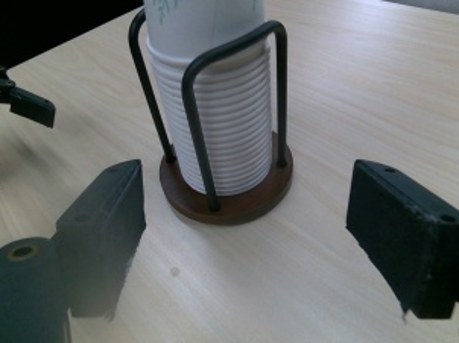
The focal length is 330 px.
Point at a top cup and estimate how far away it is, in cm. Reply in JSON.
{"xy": [202, 11], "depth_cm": 15.3}
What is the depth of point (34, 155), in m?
0.323
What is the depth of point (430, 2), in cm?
152.5
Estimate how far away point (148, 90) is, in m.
0.225
